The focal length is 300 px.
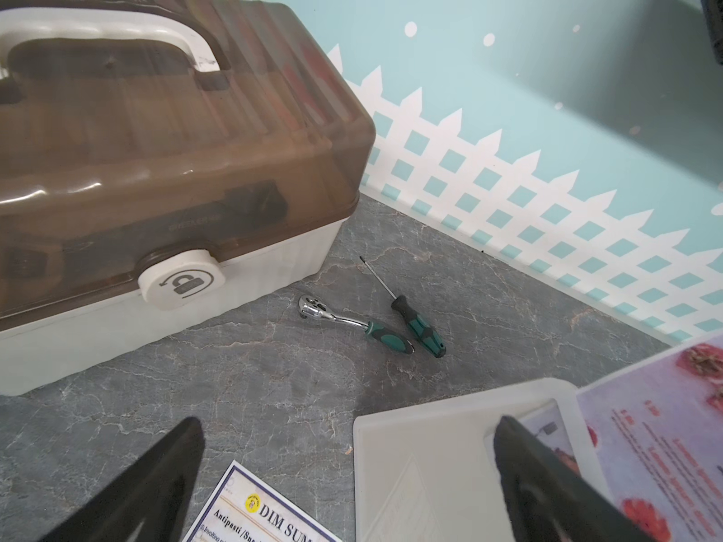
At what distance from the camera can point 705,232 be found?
458 millimetres

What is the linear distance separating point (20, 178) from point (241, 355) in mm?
235

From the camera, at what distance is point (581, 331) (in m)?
0.516

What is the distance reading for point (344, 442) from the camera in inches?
12.52

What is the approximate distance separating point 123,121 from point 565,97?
1.469 ft

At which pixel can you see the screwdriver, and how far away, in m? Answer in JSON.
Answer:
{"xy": [405, 305], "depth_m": 0.403}

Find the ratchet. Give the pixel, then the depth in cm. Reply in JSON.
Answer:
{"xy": [349, 321], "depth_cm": 37.3}

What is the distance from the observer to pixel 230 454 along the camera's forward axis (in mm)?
280

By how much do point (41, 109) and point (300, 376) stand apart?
0.281 m

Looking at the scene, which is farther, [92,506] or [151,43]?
[151,43]

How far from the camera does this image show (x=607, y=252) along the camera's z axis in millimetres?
522

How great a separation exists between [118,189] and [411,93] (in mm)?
373

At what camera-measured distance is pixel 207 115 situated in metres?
0.171

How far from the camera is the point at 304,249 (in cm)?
29.7

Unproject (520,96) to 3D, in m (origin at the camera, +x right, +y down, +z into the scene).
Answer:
(0.196, -0.203, 0.383)

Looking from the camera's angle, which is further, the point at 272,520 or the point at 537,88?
the point at 537,88

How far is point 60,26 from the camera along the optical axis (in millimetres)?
164

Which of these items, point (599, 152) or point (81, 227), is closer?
point (81, 227)

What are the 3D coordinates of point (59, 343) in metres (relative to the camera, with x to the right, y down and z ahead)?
(-0.217, 0.049, 0.206)
